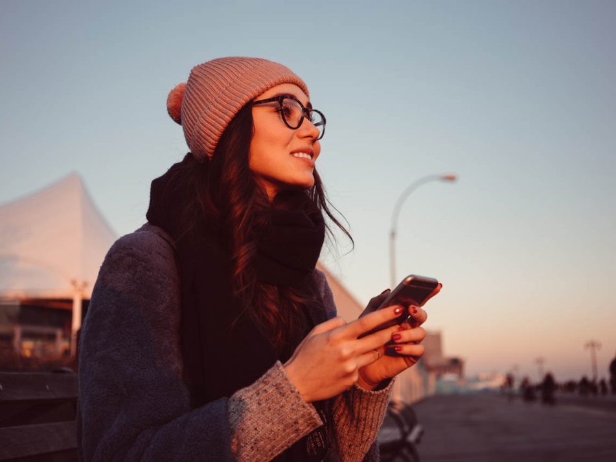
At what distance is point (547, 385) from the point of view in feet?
105

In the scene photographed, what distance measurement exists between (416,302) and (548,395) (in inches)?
1325

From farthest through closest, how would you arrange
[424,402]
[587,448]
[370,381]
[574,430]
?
[424,402] → [574,430] → [587,448] → [370,381]

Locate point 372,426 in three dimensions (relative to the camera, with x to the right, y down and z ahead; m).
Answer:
(0.20, 0.62, 2.02)

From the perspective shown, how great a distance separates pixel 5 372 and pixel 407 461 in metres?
4.89

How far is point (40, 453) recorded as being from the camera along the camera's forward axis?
98.8 inches

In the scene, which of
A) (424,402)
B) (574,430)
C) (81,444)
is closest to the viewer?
(81,444)

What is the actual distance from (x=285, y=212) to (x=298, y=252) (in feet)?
0.45

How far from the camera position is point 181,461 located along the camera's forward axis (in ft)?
4.84

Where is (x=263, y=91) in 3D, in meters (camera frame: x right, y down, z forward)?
(-0.16, -0.49, 2.22)

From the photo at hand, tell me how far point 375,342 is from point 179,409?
54 cm

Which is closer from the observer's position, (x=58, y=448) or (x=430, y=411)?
(x=58, y=448)

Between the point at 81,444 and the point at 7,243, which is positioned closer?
the point at 81,444

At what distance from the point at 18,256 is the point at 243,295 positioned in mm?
32067

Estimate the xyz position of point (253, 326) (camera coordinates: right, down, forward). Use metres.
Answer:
(-0.16, 0.27, 1.85)

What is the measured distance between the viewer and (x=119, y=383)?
62.6 inches

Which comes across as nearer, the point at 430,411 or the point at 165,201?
the point at 165,201

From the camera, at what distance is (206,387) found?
1.76 m

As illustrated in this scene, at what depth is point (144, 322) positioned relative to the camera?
1698 mm

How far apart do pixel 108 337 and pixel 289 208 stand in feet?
2.90

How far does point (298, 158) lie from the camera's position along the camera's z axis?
2.24 metres

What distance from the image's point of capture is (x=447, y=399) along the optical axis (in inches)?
1934

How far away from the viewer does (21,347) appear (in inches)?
263
